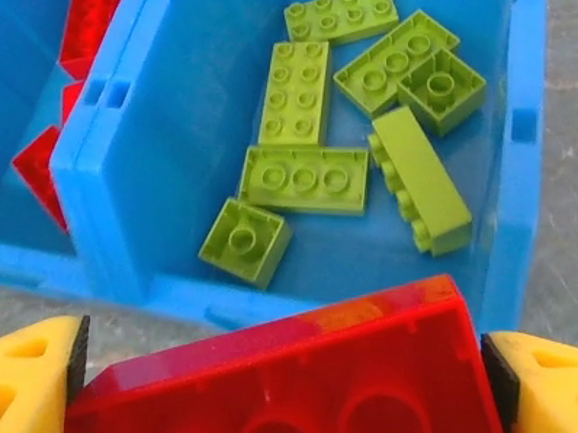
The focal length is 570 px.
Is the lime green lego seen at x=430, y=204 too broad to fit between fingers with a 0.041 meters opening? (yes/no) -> No.
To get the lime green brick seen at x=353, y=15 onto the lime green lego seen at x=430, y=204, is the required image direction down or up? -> down
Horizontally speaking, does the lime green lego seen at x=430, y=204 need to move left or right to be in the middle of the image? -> left
